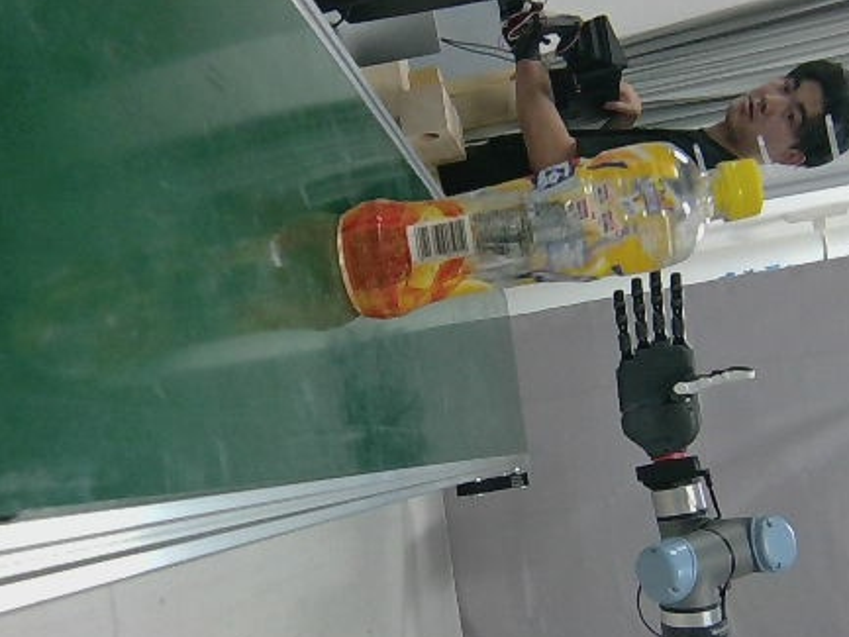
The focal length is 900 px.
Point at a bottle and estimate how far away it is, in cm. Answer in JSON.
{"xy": [630, 210], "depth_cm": 49.2}
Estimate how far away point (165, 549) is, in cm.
25.1
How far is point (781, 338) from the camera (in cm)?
158.3
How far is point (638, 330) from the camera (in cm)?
132.0
